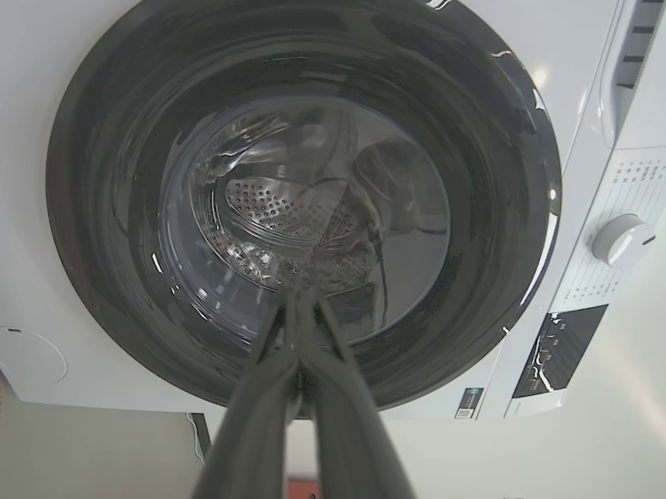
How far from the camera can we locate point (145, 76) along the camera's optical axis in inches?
14.95

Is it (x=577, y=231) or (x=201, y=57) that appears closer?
(x=201, y=57)

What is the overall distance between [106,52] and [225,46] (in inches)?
4.57

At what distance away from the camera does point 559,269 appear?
53.1cm

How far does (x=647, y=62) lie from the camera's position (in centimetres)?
43.3

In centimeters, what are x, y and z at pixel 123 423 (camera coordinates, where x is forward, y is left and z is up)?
(95.4, 51.8, -42.9)

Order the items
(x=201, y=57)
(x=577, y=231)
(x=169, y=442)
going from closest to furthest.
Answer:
(x=201, y=57) → (x=577, y=231) → (x=169, y=442)

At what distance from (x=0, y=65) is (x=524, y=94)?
0.517m

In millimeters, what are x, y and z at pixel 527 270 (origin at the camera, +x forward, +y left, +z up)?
(446, -204, -22)

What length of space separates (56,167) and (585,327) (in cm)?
70.2

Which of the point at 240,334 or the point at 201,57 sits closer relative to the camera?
the point at 201,57

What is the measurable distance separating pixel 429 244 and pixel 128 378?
0.458 metres

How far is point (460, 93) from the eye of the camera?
38.1 cm

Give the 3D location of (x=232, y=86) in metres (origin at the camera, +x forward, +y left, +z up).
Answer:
(0.373, 0.092, 0.149)

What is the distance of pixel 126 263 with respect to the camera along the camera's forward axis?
1.466 ft

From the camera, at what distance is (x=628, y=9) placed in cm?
40.4

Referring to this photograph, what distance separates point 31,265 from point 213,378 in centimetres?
27.2

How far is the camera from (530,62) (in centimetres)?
40.9

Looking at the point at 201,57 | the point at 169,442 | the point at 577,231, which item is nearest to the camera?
the point at 201,57

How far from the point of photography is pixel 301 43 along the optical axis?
0.365m

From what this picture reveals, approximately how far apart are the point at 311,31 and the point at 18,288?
0.486m

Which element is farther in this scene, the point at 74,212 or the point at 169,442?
the point at 169,442

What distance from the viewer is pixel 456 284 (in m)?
0.463
